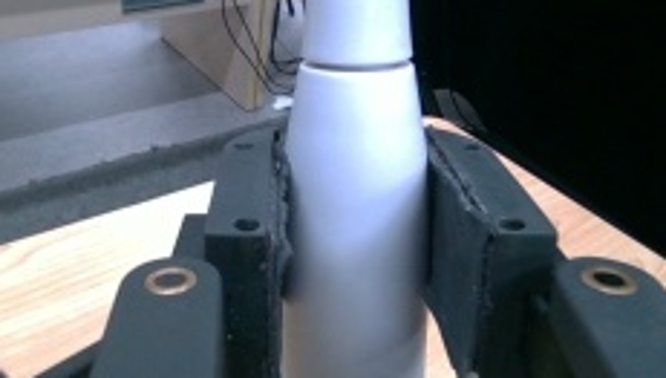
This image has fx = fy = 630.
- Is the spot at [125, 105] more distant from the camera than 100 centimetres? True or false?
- true
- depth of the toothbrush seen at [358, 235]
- 9.3 centimetres, roughly.
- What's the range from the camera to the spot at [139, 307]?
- Its depth is about 6.5 centimetres.
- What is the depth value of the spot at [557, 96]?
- Approximately 89.1 centimetres.
